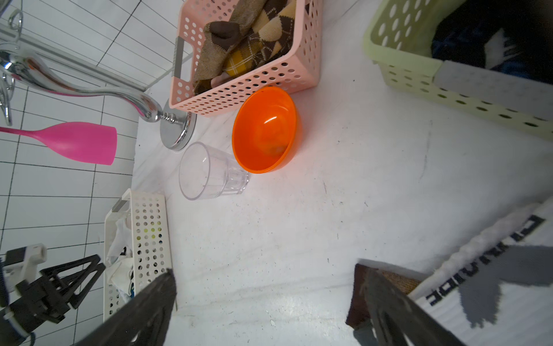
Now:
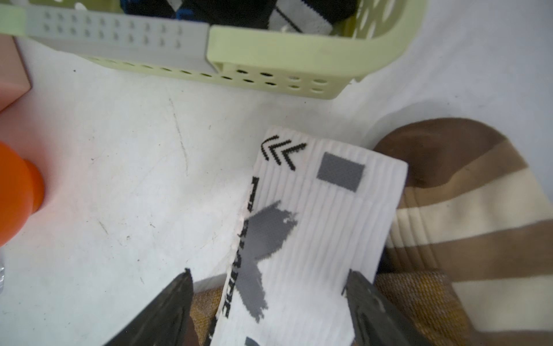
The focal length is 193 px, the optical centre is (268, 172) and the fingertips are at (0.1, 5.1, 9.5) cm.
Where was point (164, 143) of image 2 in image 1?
[407, 151]
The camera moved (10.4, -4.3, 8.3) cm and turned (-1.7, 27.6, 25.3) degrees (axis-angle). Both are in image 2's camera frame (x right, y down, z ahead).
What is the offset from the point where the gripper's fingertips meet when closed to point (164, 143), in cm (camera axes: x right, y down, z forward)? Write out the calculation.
Same point in image 1: (407, 151)
Lens distortion: small
Without the rotation = (407, 151) rotated by (1.7, -27.6, -25.3) degrees = (280, 119)
Parallax in x = 280 - 164 = 116 px
Pixels from centre = 280 - 268 = 12 px
Depth = (focal length * move right - pixels from centre * move ahead) / parallax = (193 * 10.4 - 12 * 8.3) / 116 = (2007.2 - 99.6) / 116 = 1907.6 / 116 = 16.4 cm
Right of the camera = (x - centre x) * depth / focal length = (164 - 268) * 16.4 / 193 = -8.8 cm
Down from the camera = (y - centre y) * depth / focal length = (143 - 172) * 16.4 / 193 = -2.5 cm
Offset = (right, down, depth) - fingertips = (-8.8, -2.5, 16.4) - (0.1, 5.1, 9.5) = (-8.9, -7.6, 6.9) cm
Between the fingers? no
